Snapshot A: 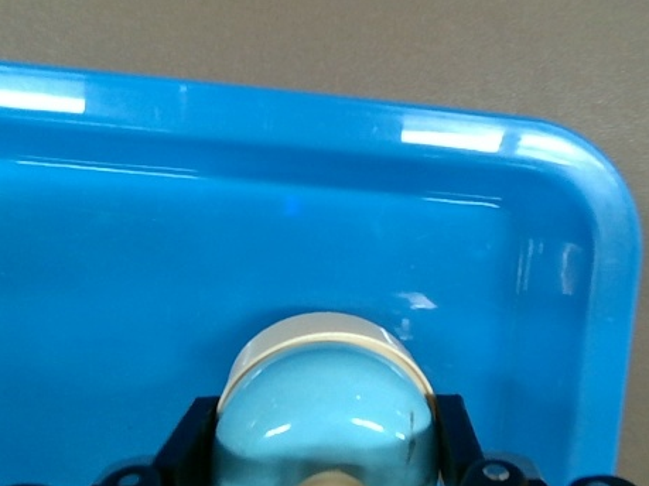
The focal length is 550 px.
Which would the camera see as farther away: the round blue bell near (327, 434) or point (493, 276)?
Point (493, 276).
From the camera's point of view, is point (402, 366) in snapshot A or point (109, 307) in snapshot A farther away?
Point (109, 307) in snapshot A.
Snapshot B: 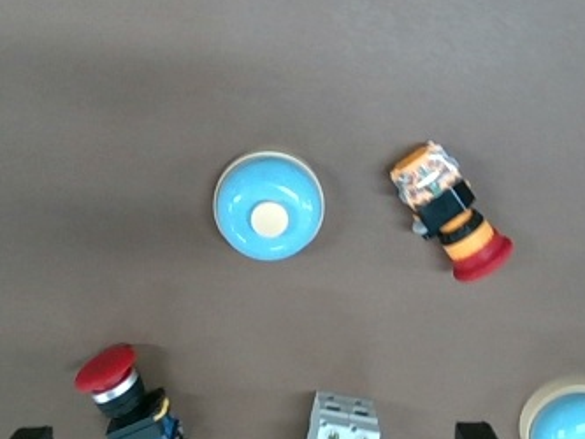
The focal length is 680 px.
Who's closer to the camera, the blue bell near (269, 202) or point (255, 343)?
The blue bell near (269, 202).
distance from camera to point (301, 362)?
42.7 centimeters.
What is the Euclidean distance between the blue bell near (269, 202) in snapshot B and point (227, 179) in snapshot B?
3.2 centimeters.
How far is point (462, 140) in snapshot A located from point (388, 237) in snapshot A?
4.4 centimeters.
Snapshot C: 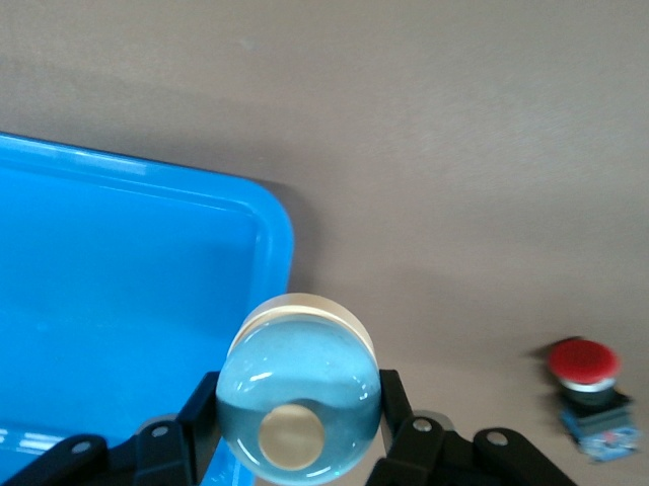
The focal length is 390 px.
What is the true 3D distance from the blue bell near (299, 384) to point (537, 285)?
20.9 centimeters.
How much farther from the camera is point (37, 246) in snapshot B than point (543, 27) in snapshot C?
18.2 centimeters.
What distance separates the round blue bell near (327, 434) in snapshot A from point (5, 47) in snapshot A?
14.6 centimeters.
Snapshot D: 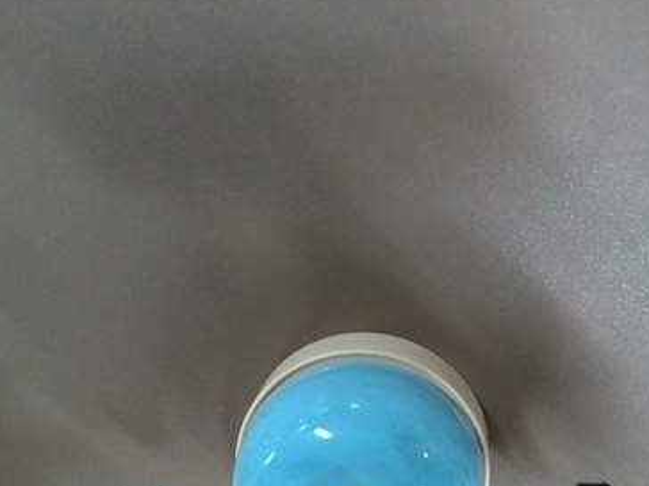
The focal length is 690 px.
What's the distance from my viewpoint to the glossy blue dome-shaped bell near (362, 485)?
14.2 centimeters.
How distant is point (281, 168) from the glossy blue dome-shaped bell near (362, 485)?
7.7 centimeters.
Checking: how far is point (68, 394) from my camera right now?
19.3 centimeters.
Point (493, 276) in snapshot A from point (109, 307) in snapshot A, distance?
12.1 centimeters.
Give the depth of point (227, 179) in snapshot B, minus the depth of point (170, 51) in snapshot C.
14.8 centimeters.
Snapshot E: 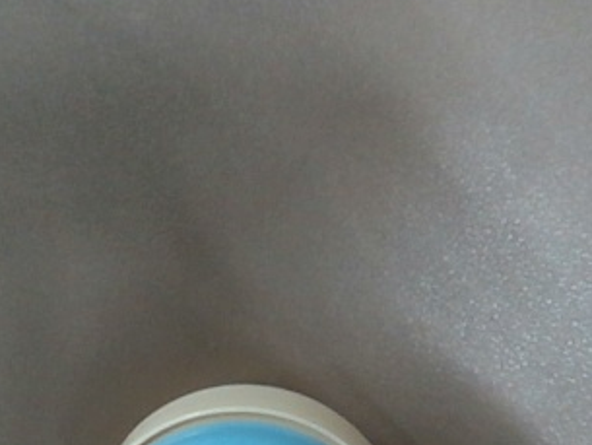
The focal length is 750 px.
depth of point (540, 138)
14.2 centimeters.
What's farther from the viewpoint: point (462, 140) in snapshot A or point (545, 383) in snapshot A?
Point (545, 383) in snapshot A.
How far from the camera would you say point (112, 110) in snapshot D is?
17.8 centimeters.
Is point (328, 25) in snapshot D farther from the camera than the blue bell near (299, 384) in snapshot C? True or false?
True.
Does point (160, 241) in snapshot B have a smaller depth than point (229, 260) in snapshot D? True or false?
False.
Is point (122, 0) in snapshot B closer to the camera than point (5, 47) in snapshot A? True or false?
False.
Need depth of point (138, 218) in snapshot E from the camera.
14.6 centimeters.
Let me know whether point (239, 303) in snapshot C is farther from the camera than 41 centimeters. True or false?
False.
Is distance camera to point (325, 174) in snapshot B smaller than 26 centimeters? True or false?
False.
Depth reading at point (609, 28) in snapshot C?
22.5 centimeters.
